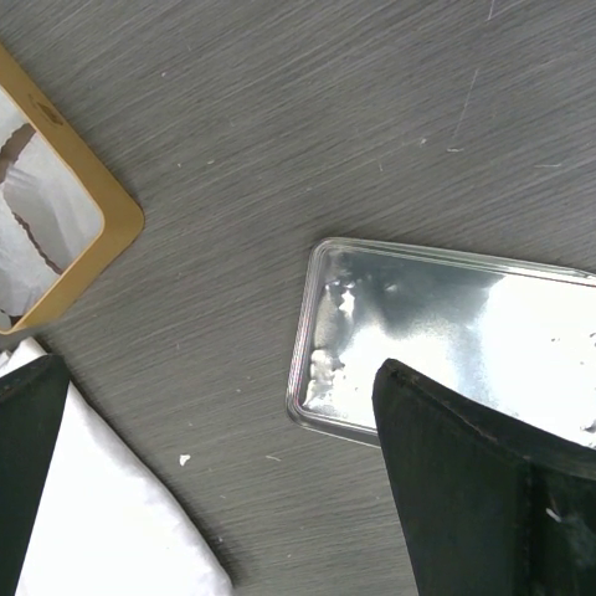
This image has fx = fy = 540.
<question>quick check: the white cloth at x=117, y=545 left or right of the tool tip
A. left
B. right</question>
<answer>A</answer>
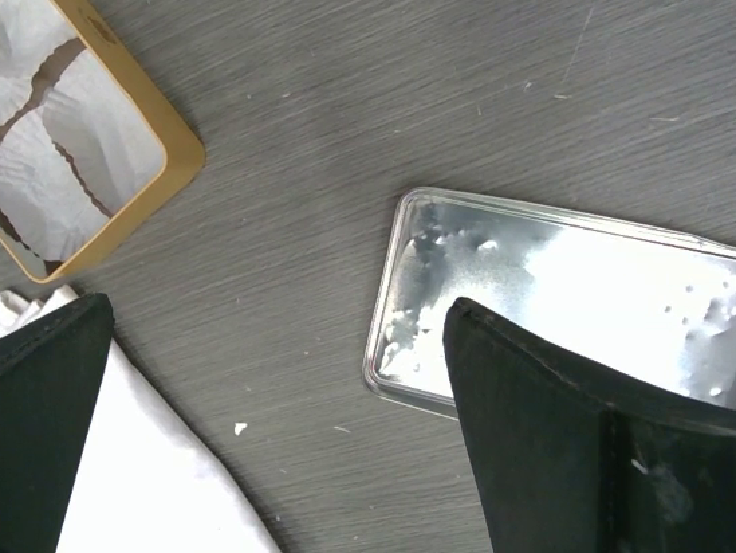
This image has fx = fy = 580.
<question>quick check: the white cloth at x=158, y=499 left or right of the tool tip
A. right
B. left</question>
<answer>B</answer>
